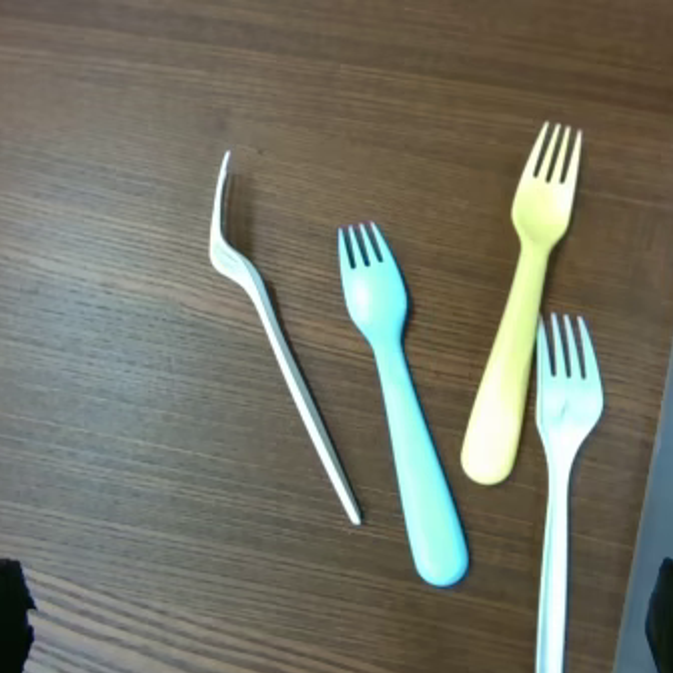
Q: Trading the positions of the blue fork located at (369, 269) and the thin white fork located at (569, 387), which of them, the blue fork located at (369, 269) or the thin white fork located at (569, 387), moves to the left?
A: the thin white fork
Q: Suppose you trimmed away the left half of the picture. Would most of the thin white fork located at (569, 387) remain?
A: yes
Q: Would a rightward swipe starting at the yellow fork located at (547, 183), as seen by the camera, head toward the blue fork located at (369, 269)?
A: no
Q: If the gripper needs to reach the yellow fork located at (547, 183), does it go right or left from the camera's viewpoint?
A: right
